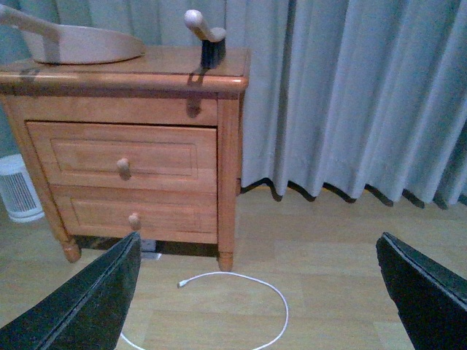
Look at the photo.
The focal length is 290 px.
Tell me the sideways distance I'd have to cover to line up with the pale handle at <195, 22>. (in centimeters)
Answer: It's 6.9 cm to the left.
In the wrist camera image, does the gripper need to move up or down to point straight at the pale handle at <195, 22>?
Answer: Should be up.
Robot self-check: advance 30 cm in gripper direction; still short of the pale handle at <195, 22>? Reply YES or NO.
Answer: YES
